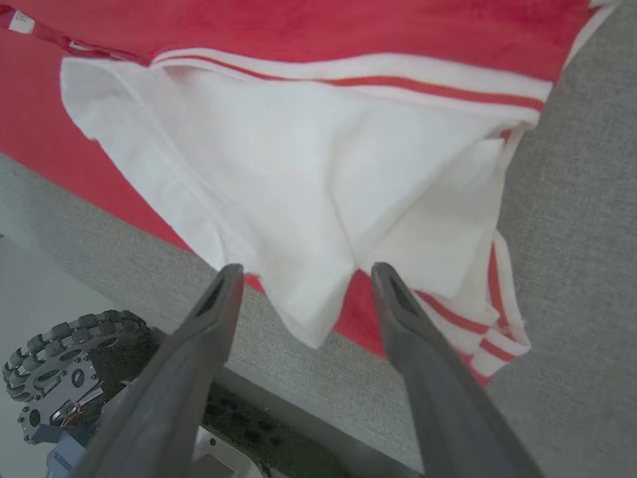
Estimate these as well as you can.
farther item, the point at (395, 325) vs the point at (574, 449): The point at (574, 449).
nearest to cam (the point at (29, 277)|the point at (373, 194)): The point at (373, 194).
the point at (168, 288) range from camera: 19.1cm.
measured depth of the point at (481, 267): 10.3cm.
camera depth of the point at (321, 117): 10.8cm.
